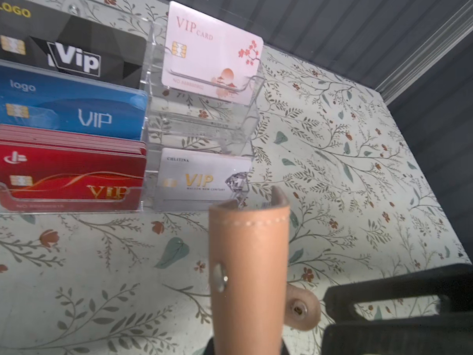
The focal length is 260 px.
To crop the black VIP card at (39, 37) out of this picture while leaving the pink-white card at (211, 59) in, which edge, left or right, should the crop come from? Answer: left
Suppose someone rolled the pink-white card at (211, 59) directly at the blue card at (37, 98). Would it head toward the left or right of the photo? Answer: left
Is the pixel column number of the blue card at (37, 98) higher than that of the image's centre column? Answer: no
